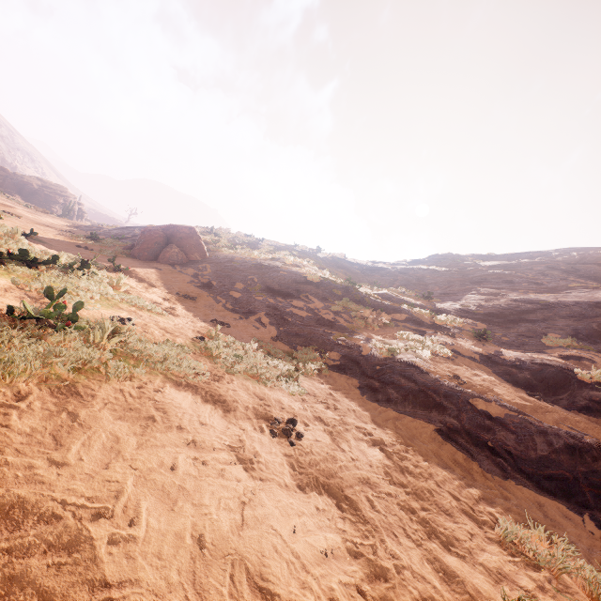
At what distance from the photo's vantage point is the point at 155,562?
1539mm

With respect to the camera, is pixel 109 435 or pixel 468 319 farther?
pixel 468 319

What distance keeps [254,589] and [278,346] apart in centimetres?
697

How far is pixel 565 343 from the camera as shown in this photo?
1073cm

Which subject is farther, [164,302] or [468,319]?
[468,319]

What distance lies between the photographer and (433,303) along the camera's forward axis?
16.7 m

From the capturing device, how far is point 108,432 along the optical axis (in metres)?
2.34

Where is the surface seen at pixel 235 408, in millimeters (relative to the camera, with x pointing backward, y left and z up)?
(-3855, 837, -1392)

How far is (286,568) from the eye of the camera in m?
1.84

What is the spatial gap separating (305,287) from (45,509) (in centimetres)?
1274

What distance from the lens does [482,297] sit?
16.9m

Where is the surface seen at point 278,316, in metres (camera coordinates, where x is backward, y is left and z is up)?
(-10.74, 0.79, -0.59)

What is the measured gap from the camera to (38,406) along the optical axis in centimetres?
230

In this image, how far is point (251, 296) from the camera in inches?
493

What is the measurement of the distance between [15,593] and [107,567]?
33cm

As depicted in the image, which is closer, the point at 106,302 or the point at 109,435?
the point at 109,435

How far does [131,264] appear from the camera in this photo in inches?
531

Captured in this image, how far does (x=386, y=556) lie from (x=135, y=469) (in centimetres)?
203

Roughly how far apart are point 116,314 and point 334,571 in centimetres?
569

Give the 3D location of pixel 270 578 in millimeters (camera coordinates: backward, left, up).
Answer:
(-1723, 170, -1596)

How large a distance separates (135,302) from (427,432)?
7063 millimetres

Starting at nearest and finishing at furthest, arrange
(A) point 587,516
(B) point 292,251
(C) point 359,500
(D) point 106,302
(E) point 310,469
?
1. (C) point 359,500
2. (E) point 310,469
3. (A) point 587,516
4. (D) point 106,302
5. (B) point 292,251

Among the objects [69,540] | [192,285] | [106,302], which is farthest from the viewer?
[192,285]
